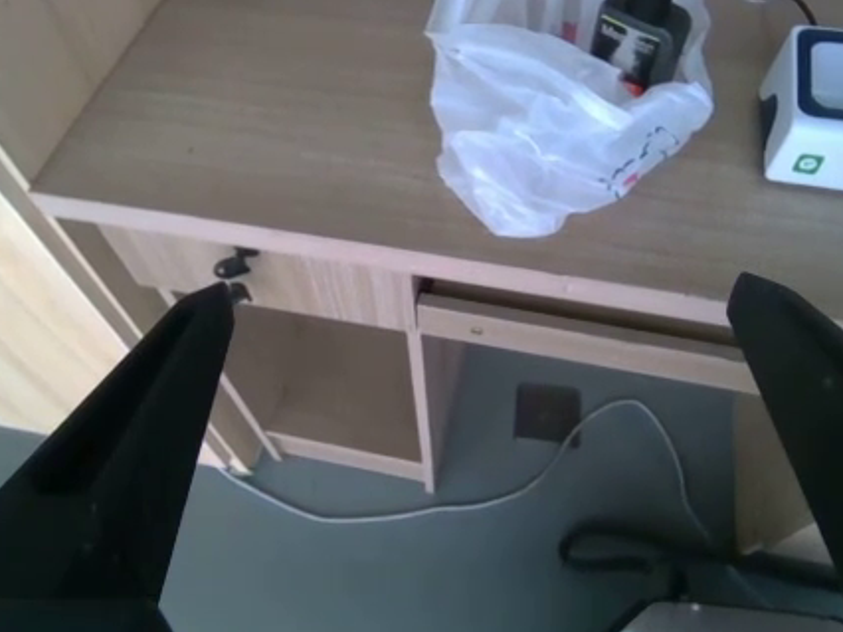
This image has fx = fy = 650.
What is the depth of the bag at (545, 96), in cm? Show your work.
True span ≈ 19.5 cm
Endpoints: (431, 101), (710, 89)
Span in the image = sqrt((710 - 431)^2 + (101 - 89)^2) = 279 px
Depth = focal length * true span / span in the image = 650 * 19.5 / 279 = 45.4 cm
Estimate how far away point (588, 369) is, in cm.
124.0
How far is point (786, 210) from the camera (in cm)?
50.5
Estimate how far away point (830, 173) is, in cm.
49.7
